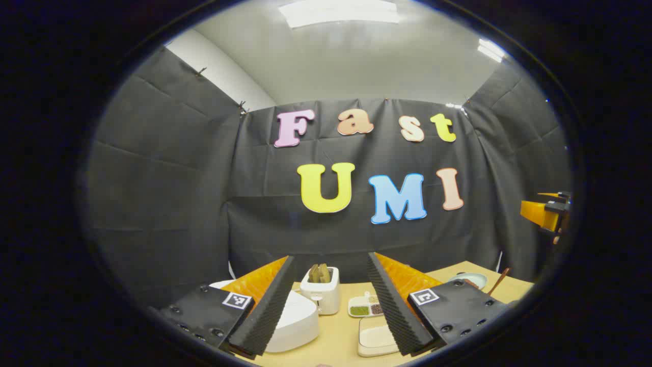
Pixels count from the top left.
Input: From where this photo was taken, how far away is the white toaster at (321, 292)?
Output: The white toaster at (321, 292) sits about 44.3 cm away.
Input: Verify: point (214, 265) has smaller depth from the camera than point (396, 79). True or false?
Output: True.
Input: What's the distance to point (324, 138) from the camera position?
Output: Looks like 104.5 cm.
